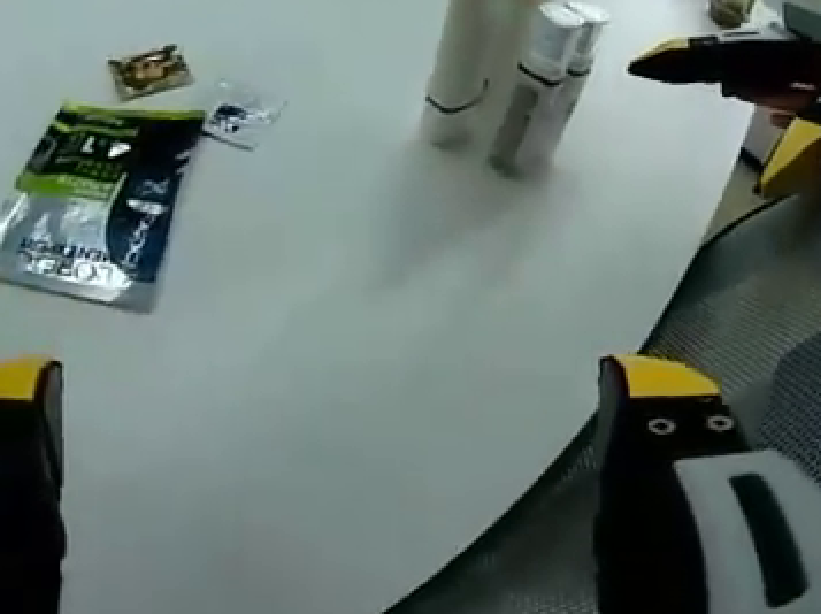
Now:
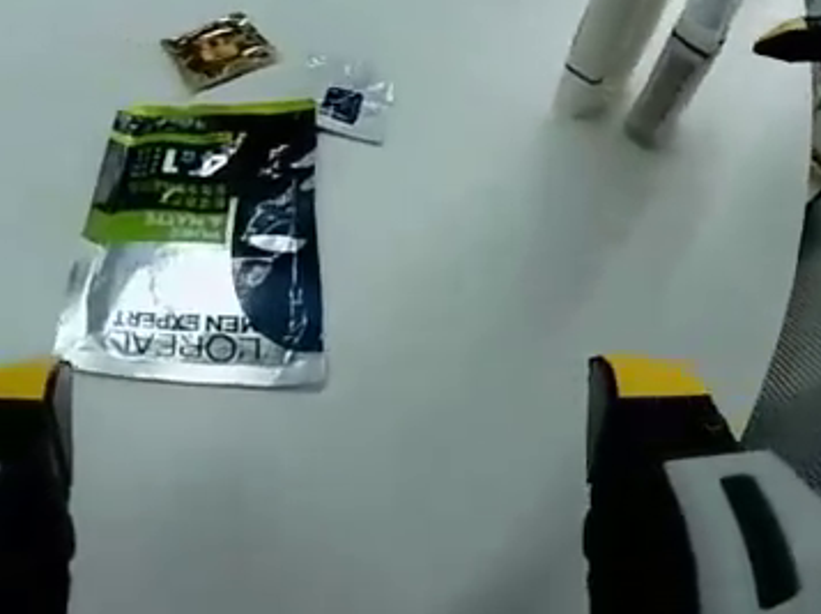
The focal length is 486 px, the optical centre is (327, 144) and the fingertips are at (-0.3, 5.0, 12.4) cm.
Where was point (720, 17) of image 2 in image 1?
[564, 47]
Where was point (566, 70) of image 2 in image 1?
[427, 101]
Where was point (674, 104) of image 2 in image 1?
[531, 134]
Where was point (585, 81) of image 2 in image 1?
[441, 111]
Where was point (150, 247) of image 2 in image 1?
[57, 199]
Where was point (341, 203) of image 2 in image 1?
[208, 190]
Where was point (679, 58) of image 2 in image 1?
[524, 87]
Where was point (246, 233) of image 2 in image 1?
[126, 197]
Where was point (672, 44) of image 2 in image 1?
[518, 75]
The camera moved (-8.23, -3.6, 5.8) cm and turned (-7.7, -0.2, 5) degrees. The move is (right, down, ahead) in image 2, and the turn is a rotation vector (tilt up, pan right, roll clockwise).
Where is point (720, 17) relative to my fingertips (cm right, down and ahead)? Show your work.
Match in image 1: (564, 47)
Lens distortion: too large to triangulate
Estimated depth ≈ 19.6 cm
Right of the camera ≈ 21.8 cm
Down from the camera ≈ -7.0 cm
Offset = (right, down, depth) − fingertips = (21.8, -7.0, 19.6) − (-0.3, 5.0, 12.4) = (22.1, -12.0, 7.2) cm
Between the fingers? no
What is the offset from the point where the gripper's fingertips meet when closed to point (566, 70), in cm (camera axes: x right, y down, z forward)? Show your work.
Match in image 1: (427, 101)
Lens distortion: too large to triangulate
Estimated depth ≈ 27.5 cm
Right of the camera ≈ 15.0 cm
Down from the camera ≈ -4.6 cm
Offset = (right, down, depth) − fingertips = (15.0, -4.6, 27.5) − (-0.3, 5.0, 12.4) = (15.3, -9.6, 15.1) cm
Between the fingers? no
